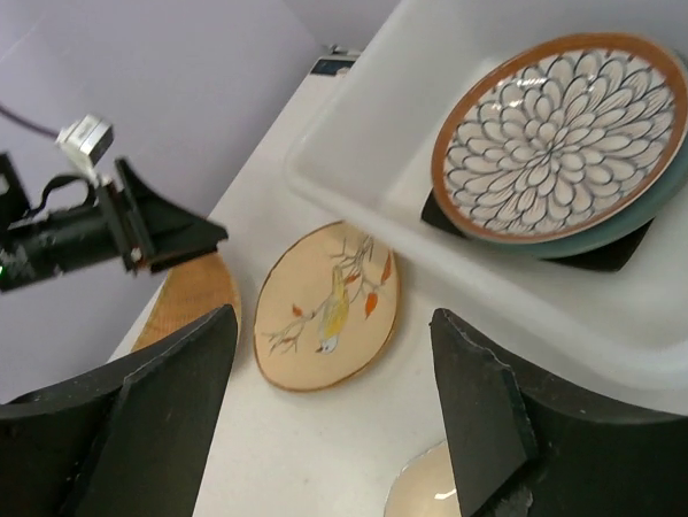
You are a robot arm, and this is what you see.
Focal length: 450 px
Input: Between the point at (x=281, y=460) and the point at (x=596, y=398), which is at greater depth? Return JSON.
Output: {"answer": "point at (x=281, y=460)"}
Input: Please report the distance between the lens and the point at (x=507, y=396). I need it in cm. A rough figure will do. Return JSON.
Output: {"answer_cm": 8}
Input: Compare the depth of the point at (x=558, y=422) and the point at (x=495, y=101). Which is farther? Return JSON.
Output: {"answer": "point at (x=495, y=101)"}
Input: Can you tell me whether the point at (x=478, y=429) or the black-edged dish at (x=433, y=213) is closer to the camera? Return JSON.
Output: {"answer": "point at (x=478, y=429)"}
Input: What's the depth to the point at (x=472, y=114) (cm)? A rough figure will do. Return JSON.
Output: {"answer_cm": 45}
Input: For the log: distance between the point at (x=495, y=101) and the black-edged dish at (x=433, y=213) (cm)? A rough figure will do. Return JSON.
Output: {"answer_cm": 12}
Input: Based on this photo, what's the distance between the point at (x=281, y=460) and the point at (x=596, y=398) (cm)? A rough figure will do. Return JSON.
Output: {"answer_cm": 43}
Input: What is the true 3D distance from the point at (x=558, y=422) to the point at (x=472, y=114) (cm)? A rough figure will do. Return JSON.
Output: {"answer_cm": 43}
